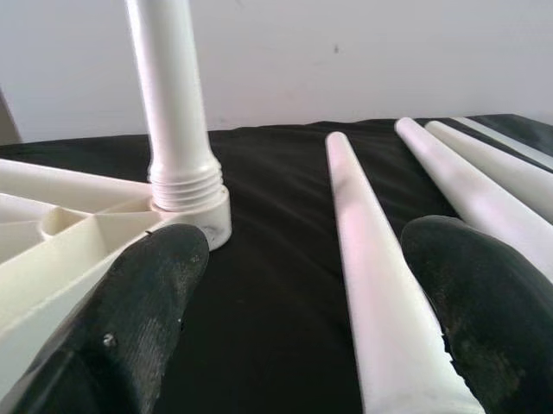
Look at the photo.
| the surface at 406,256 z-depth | 9.8 cm. |
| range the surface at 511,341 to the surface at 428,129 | 47.0 cm. |
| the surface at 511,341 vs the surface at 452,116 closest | The surface at 511,341. |
